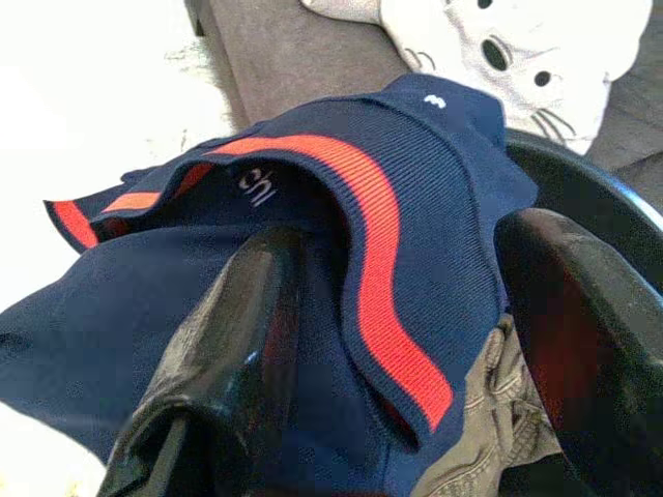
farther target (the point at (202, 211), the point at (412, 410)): The point at (202, 211)
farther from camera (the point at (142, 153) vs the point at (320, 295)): The point at (142, 153)
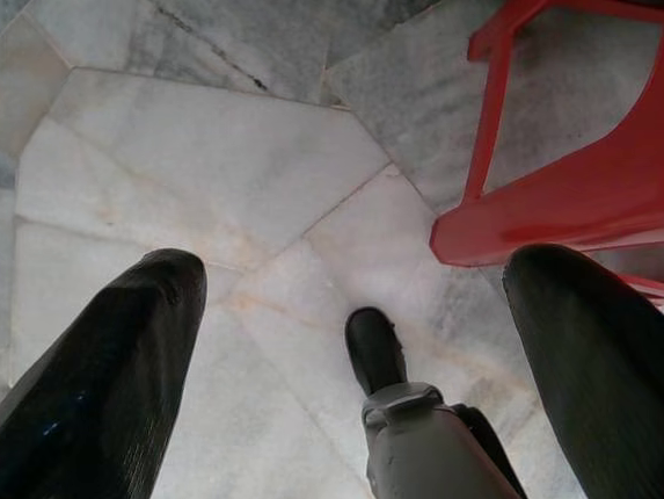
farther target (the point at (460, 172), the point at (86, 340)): The point at (460, 172)
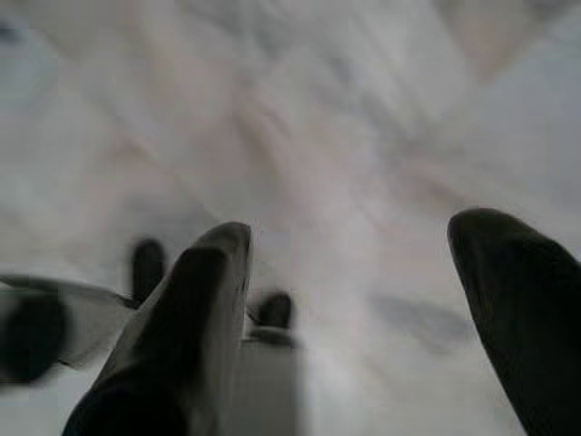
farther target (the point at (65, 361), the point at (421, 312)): The point at (421, 312)
